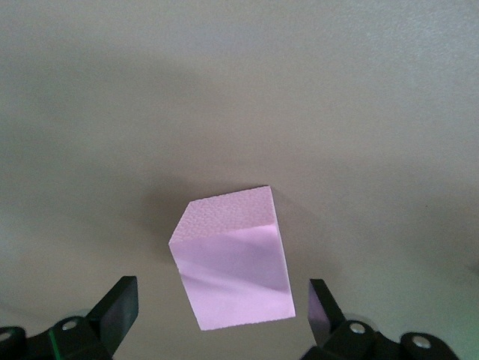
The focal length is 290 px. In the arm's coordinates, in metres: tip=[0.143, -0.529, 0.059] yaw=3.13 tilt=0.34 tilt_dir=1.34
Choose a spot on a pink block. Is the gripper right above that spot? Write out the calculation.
Pink block: pixel (233, 270)
Where the gripper would land: (223, 293)
Offset right in the picture: about 0.006 m
Offset up in the picture: about 0.019 m
Picture right, in the arm's axes = (cos(yaw), sin(yaw)) = (cos(3.13), sin(3.13)) = (-1.000, 0.012)
Picture up, in the arm's axes = (-sin(yaw), cos(yaw)) = (-0.012, -1.000)
Move = offset right * picture right + offset up * picture up = 0.006 * (-1.000, 0.012) + 0.019 * (-0.012, -1.000) = (-0.006, -0.019) m
New position = tip + move = (0.143, -0.529) + (-0.006, -0.019) = (0.137, -0.548) m
Distance to move = sqrt((-0.006)^2 + (-0.019)^2) = 0.01992 m
Lined up (within 0.02 m)? 0.01992 < 0.02, so yes
